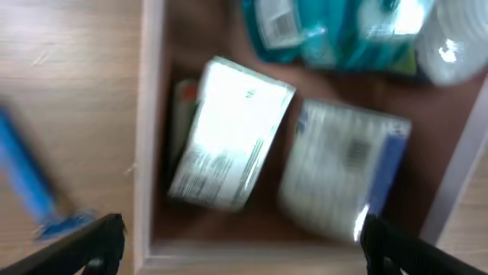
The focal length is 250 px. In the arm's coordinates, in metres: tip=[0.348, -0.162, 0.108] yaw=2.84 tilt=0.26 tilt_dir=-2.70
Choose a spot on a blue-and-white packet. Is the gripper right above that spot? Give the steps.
Blue-and-white packet: pixel (343, 168)
Going straight down, the gripper lands at: (223, 163)
Error right in the picture ≈ 0.081 m
Error up in the picture ≈ -0.006 m
Picture right, in the arm's axes = (cos(yaw), sin(yaw)) = (cos(2.84), sin(2.84)) = (-0.955, 0.297)
Picture up, in the arm's axes = (-sin(yaw), cos(yaw)) = (-0.297, -0.955)
Move = error right × picture right + error up × picture up = 0.081 × (-0.955, 0.297) + (-0.006) × (-0.297, -0.955) = (-0.076, 0.030) m
Goal = tip + move = (0.348, -0.162) + (-0.076, 0.030) = (0.272, -0.132) m
Distance to move = √((-0.076)² + 0.030²) = 0.082 m
Lined up (within 0.02 m)? 0.082 ≥ 0.02, so no
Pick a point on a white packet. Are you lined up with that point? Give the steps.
White packet: pixel (229, 137)
Going straight down, the gripper lands at: (223, 163)
Error right in the picture ≈ 0.004 m
Error up in the picture ≈ 0.017 m
Picture right, in the arm's axes = (cos(yaw), sin(yaw)) = (cos(2.84), sin(2.84)) = (-0.955, 0.297)
Picture up, in the arm's axes = (-sin(yaw), cos(yaw)) = (-0.297, -0.955)
Move = error right × picture right + error up × picture up = 0.004 × (-0.955, 0.297) + 0.017 × (-0.297, -0.955) = (-0.009, -0.015) m
Goal = tip + move = (0.348, -0.162) + (-0.009, -0.015) = (0.339, -0.177) m
Distance to move = √((-0.009)² + (-0.015)²) = 0.017 m
Lined up (within 0.02 m)? 0.017 < 0.02, so yes
